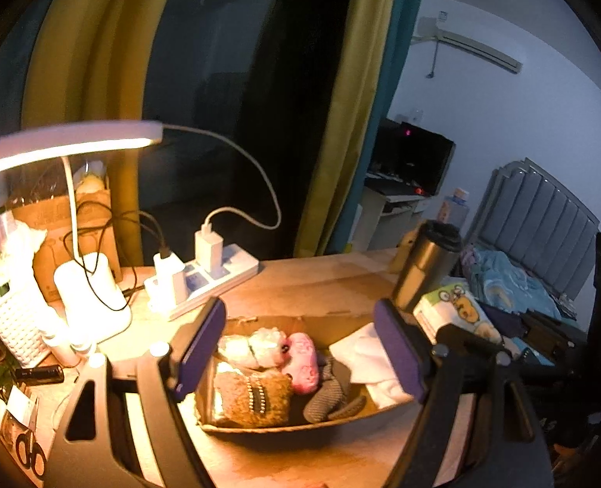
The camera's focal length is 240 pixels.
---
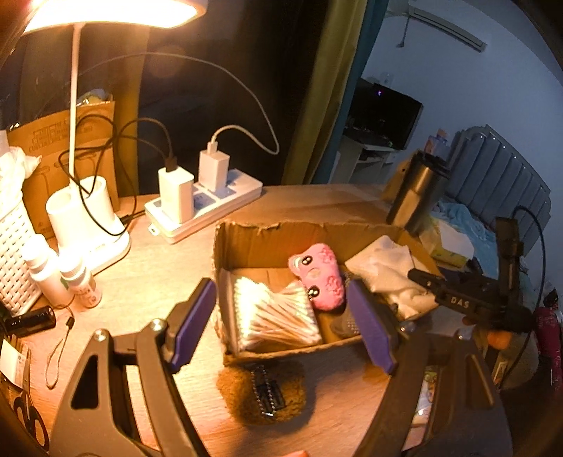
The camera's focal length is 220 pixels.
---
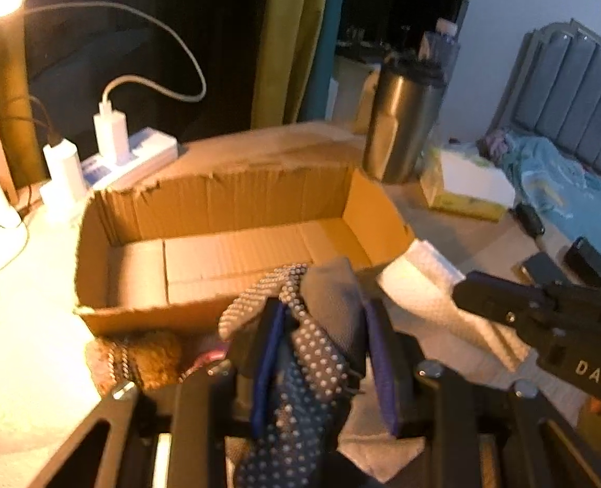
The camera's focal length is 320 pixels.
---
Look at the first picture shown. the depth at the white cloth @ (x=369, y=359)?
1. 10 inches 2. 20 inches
1.
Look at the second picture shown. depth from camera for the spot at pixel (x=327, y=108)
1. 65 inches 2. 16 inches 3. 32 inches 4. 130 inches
3.
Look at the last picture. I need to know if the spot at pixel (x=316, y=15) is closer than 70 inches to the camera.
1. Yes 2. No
1.
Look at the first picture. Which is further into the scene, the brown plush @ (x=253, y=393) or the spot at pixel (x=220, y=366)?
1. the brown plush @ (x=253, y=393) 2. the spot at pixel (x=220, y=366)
2.
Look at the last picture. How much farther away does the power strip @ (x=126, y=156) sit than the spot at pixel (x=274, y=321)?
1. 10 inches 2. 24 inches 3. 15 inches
1.
